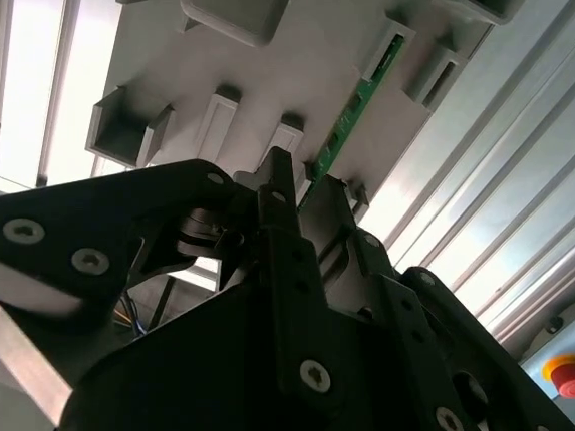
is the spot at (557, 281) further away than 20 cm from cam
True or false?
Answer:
true
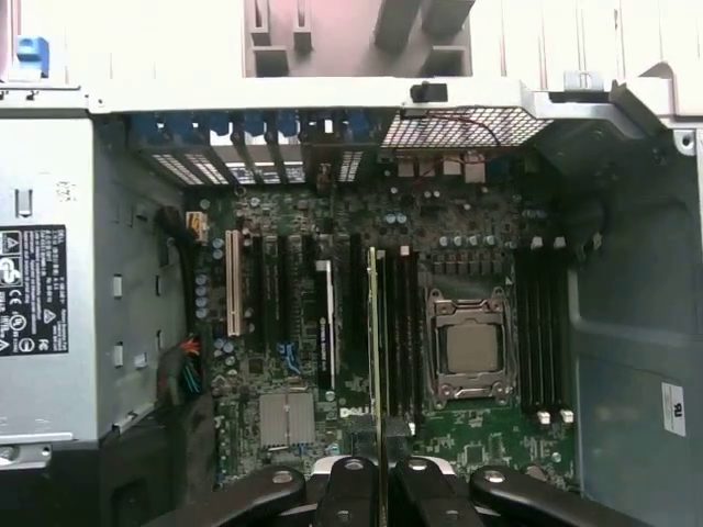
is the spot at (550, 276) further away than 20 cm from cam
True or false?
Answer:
true
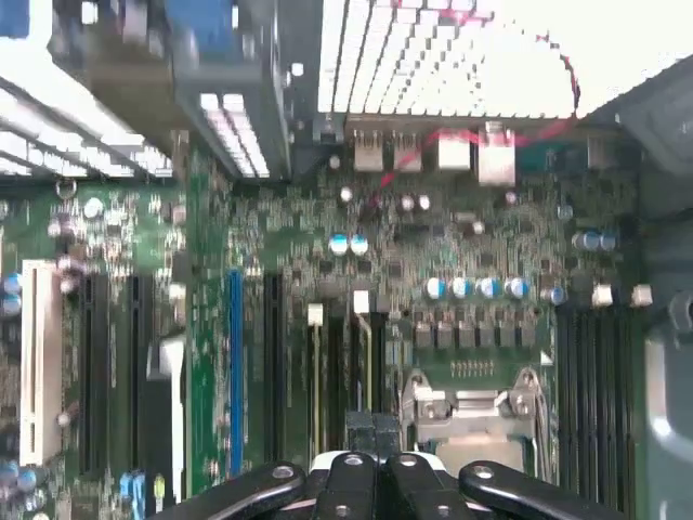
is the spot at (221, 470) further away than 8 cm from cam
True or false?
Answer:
true
